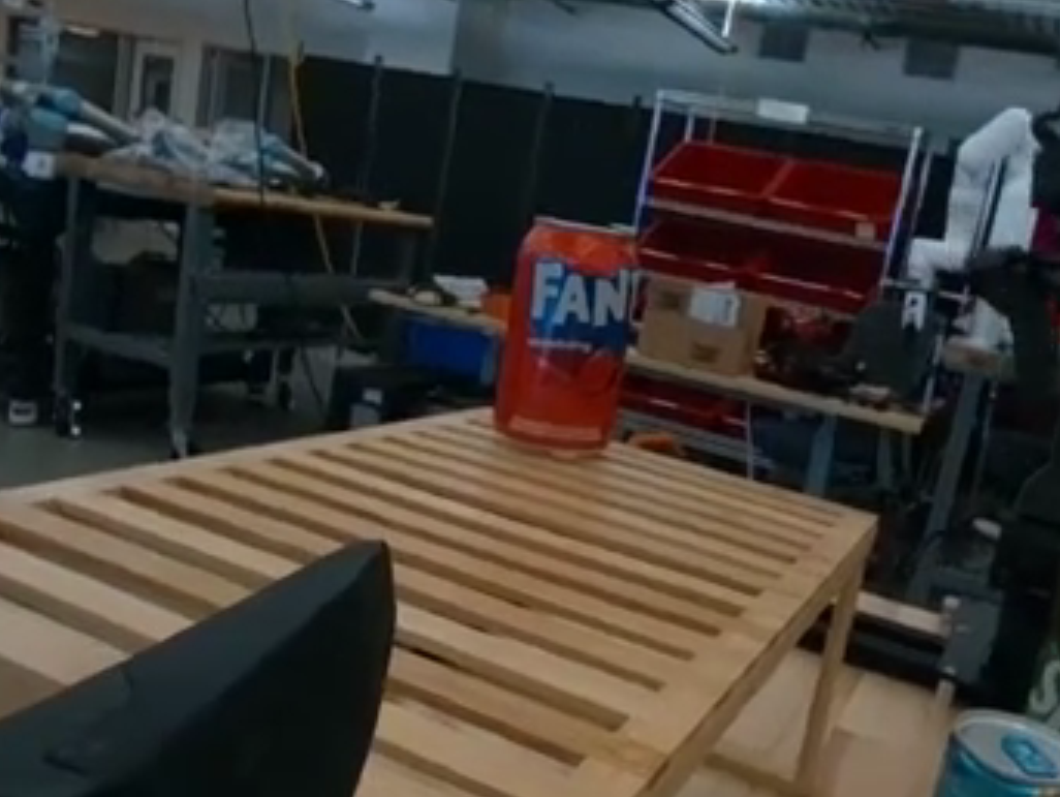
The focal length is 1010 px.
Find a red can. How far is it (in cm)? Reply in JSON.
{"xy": [568, 339], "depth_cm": 52.3}
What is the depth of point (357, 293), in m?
3.868
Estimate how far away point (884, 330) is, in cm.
300.7
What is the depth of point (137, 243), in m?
3.660
